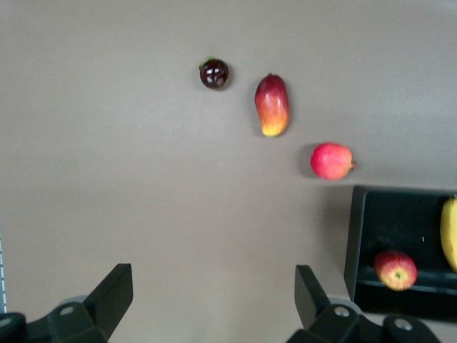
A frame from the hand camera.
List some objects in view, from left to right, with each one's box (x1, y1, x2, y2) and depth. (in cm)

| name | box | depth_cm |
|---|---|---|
| red apple | [255, 74, 290, 136] | 53.9 |
| red apple | [311, 142, 356, 180] | 52.7 |
| black tray | [344, 186, 457, 322] | 58.2 |
| red apple | [373, 249, 418, 291] | 53.8 |

